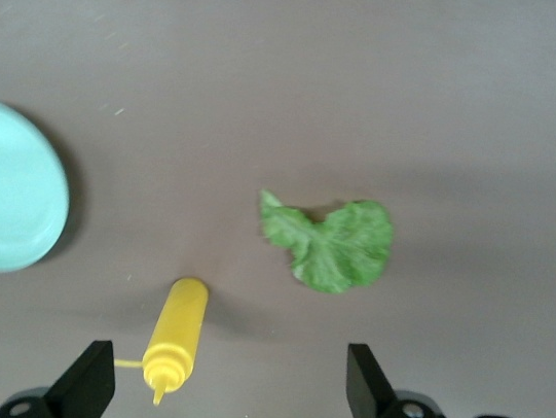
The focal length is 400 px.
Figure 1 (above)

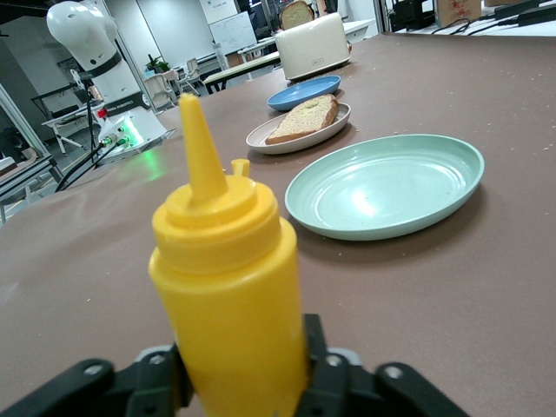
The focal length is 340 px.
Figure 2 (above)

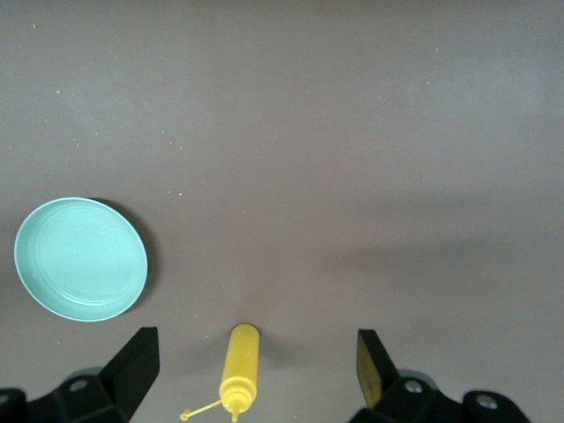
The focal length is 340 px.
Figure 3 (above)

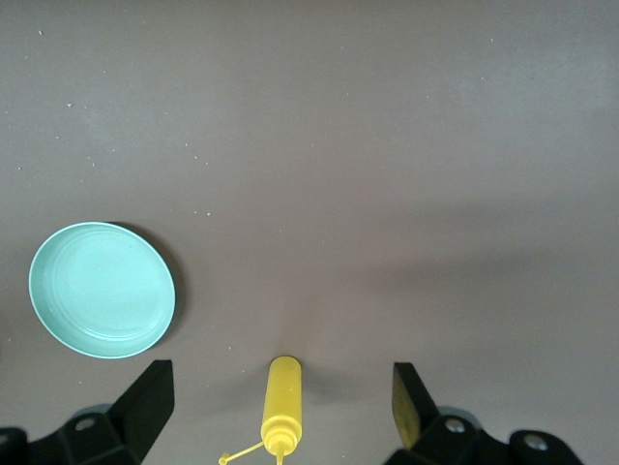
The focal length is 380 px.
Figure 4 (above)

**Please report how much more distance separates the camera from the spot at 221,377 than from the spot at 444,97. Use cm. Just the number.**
8.8

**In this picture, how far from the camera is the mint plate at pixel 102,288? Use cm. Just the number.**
53.2

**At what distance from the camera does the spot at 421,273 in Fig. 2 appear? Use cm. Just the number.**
25.4

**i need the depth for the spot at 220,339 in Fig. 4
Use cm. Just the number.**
55.5

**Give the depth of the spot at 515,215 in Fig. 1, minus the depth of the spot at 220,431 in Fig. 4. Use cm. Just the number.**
-12.2

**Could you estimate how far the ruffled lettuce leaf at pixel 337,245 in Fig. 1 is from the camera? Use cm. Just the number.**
46.6

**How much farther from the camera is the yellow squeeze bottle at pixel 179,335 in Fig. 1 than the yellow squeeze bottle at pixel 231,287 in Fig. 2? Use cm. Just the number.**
29.5

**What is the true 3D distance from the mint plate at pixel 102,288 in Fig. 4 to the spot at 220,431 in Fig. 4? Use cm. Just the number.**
28.7

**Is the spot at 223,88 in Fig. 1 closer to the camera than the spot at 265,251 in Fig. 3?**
Yes.

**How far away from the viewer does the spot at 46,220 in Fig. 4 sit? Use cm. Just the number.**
51.5

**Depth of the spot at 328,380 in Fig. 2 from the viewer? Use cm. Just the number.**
10.4

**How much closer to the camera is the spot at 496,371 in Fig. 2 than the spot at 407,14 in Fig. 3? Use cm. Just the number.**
29.5

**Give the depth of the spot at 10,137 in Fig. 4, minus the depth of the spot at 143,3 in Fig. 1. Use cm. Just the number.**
9.5

